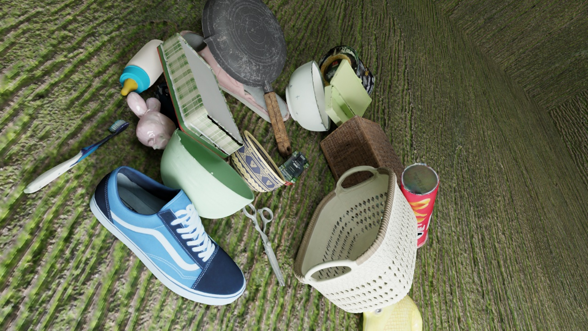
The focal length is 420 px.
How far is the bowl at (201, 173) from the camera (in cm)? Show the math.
Edges: (172, 134), (250, 202)
Actual size: about 15.1 cm
Size in the image = sqrt((250 - 172)^2 + (202 - 134)^2) = 103 px
Depth = focal length * actual size / size in the image = 420 * 15.1 / 103 = 61.6 cm
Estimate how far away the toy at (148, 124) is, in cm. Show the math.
Edges: (130, 92), (165, 146)
Actual size: about 10.1 cm
Size in the image = sqrt((165 - 130)^2 + (146 - 92)^2) = 64 px
Depth = focal length * actual size / size in the image = 420 * 10.1 / 64 = 66.3 cm
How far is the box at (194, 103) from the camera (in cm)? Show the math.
Edges: (171, 35), (224, 157)
Actual size: about 21.5 cm
Size in the image = sqrt((224 - 171)^2 + (157 - 35)^2) = 133 px
Depth = focal length * actual size / size in the image = 420 * 21.5 / 133 = 67.9 cm
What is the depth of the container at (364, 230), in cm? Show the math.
Edges: (357, 166), (357, 313)
Actual size: about 25.2 cm
Size in the image = 313 - 166 = 147 px
Depth = focal length * actual size / size in the image = 420 * 25.2 / 147 = 72.0 cm
